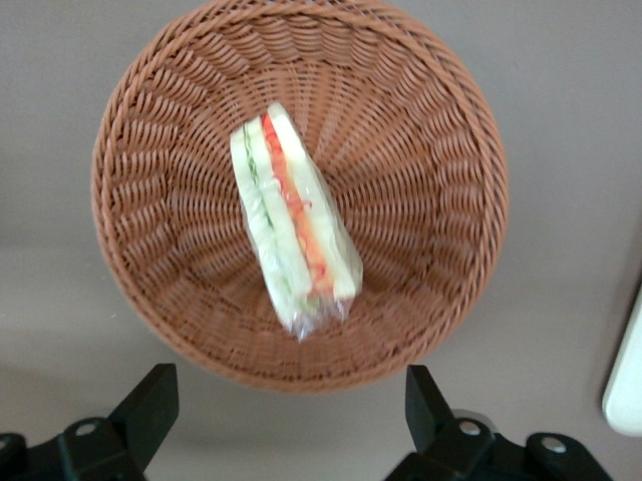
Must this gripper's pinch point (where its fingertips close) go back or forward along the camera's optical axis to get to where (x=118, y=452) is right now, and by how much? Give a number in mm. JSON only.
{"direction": "back", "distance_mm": 72}

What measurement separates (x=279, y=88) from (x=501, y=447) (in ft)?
0.889

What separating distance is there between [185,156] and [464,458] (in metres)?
0.288

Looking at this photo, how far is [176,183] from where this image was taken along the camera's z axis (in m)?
0.315

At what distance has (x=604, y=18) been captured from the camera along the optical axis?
11.18 inches

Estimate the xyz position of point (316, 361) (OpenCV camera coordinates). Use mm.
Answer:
(-6, 98, 331)

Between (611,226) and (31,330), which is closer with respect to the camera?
(611,226)

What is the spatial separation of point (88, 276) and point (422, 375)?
0.327 metres

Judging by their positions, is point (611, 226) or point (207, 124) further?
point (611, 226)

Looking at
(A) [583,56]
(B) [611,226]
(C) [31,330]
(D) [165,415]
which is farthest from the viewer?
(C) [31,330]

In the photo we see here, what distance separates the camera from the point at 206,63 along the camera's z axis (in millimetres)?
270

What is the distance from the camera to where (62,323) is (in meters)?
0.365

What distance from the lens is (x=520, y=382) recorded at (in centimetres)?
38.1

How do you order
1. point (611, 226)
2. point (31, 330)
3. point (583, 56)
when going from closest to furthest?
1. point (583, 56)
2. point (611, 226)
3. point (31, 330)

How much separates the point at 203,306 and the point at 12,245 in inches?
7.05

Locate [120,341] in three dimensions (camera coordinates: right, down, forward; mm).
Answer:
(-194, 91, 370)

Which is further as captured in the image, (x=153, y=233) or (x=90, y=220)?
(x=90, y=220)

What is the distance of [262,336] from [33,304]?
21.8 centimetres

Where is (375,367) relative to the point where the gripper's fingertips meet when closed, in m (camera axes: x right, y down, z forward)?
(0.054, 0.046, 0.151)

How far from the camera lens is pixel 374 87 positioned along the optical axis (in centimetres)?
29.0

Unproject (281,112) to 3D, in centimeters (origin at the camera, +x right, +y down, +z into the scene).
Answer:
(-2.8, -8.6, 25.2)

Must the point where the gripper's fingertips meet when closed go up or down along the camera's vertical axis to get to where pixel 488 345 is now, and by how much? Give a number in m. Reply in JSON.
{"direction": "down", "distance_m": 0.042}

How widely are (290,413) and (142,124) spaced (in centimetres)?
29.8

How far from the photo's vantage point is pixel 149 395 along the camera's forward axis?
0.408 ft

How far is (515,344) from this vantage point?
1.207ft

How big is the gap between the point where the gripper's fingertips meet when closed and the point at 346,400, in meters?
0.250

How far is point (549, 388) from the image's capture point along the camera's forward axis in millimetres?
383
